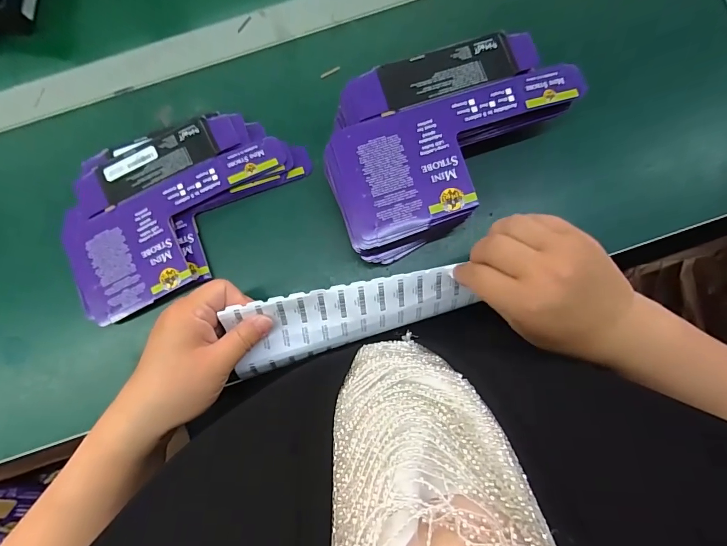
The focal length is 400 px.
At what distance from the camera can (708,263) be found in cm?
46.9

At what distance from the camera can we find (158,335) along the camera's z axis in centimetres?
27.7

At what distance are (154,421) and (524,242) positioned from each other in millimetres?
273

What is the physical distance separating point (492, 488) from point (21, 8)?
56.9 centimetres

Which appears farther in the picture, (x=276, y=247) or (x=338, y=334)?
(x=276, y=247)

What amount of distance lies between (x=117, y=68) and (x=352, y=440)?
1.327ft

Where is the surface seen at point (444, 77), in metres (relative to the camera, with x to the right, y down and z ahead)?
(0.066, -0.160, 0.324)

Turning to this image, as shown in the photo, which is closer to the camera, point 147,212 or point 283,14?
point 147,212

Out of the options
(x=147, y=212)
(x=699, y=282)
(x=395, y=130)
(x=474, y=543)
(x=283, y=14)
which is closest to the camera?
(x=474, y=543)

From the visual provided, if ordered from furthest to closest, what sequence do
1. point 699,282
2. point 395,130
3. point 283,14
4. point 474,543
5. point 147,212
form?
point 699,282 → point 283,14 → point 147,212 → point 395,130 → point 474,543

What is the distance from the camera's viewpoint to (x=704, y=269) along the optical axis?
475 mm

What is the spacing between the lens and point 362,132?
319 millimetres

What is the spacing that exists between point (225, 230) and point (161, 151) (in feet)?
0.297

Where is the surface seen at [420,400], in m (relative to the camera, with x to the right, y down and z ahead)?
(0.032, 0.071, 0.221)

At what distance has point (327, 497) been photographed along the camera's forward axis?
0.592 feet

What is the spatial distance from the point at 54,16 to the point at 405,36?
369 mm

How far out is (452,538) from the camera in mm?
180

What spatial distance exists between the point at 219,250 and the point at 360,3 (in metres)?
0.279

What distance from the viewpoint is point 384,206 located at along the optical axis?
0.312 metres

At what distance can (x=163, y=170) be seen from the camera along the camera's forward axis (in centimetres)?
35.9

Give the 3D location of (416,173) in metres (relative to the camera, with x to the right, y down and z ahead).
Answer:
(0.042, -0.079, 0.315)

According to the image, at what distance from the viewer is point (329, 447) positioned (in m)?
0.200

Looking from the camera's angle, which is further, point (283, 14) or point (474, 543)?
point (283, 14)
